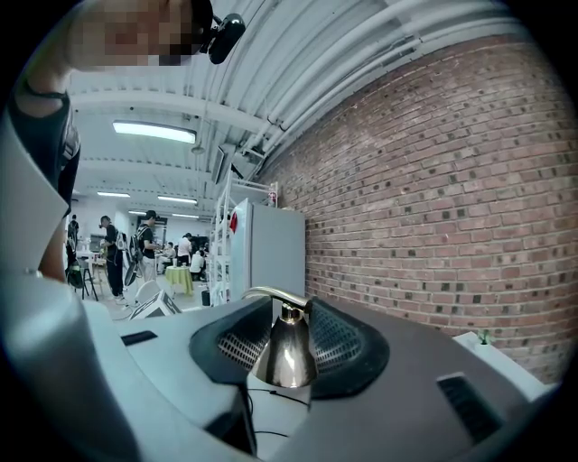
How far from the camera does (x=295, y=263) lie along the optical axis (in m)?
1.13

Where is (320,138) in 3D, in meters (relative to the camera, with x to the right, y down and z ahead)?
(0.308, -0.946, 1.229)

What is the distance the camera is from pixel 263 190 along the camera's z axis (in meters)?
1.67

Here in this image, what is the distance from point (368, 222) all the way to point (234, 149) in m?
2.25

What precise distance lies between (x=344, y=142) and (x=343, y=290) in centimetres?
119.3

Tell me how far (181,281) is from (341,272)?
3373 millimetres

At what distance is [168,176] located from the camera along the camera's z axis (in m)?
2.71

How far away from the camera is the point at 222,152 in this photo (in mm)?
1870

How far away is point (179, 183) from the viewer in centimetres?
320.3

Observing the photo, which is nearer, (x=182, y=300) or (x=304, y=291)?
(x=304, y=291)

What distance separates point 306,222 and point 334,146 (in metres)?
0.75

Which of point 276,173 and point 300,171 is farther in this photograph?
point 276,173

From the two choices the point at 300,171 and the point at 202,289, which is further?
the point at 202,289

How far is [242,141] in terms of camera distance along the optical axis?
2030 millimetres

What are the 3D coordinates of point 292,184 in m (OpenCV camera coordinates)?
(0.025, -0.546, 1.569)

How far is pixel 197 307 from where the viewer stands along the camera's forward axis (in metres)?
2.18

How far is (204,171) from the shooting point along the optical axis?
112.05 inches
